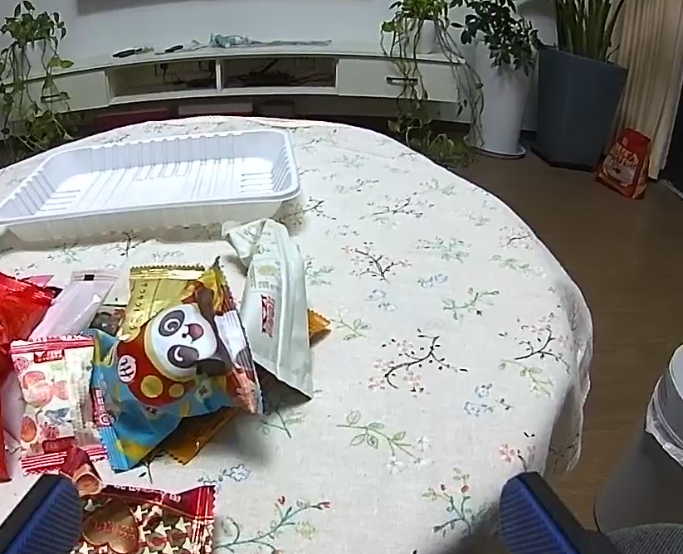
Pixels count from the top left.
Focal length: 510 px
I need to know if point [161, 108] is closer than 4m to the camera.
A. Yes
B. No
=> A. Yes
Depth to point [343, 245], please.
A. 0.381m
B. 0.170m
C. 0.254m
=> A. 0.381m
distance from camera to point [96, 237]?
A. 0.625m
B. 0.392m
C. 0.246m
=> B. 0.392m
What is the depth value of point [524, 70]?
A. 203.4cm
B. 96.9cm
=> A. 203.4cm
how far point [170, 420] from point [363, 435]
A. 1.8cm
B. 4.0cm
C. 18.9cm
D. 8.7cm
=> D. 8.7cm
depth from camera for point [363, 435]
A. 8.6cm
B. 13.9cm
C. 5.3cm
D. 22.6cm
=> D. 22.6cm
